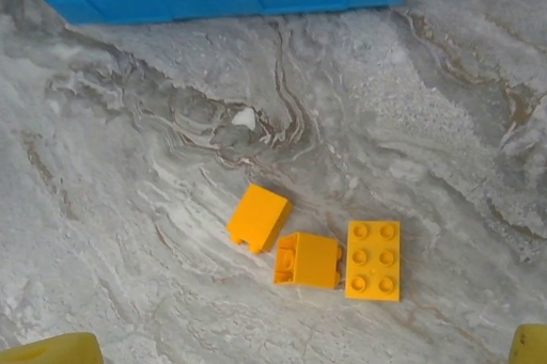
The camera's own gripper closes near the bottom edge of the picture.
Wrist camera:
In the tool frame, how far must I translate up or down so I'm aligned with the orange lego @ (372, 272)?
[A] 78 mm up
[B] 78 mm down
[B] 78 mm down
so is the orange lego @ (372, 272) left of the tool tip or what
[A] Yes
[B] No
[B] No
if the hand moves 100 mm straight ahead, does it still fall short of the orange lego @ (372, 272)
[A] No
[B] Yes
[B] Yes
